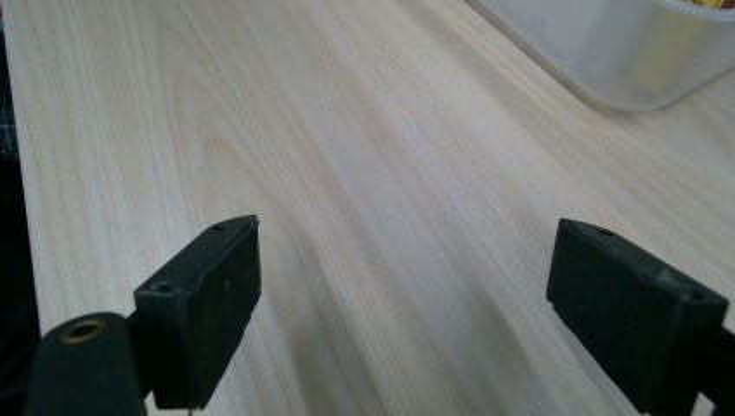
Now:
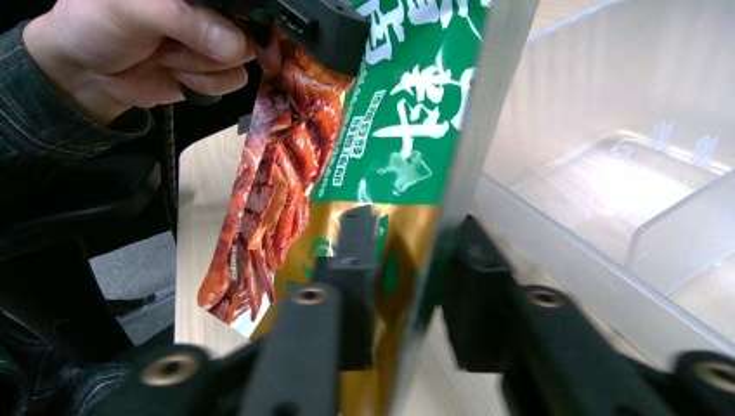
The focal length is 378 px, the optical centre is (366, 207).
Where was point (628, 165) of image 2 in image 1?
out of view
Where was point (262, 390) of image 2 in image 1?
on the gripper
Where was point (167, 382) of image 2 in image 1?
on the gripper
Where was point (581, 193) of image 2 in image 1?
out of view
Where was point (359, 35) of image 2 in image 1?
moved
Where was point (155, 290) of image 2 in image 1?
out of view
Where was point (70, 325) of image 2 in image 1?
out of view
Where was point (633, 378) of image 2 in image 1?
on the gripper
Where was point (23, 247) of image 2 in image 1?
out of view
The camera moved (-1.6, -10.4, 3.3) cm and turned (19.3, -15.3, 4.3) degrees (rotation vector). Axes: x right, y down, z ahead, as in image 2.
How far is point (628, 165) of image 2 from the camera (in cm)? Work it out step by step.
In image 1: out of view, so can't triangulate
Depth ≈ 24.0 cm
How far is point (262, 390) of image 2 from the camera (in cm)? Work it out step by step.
In image 1: it moves with the camera, so can't triangulate
Depth ≈ 4.9 cm
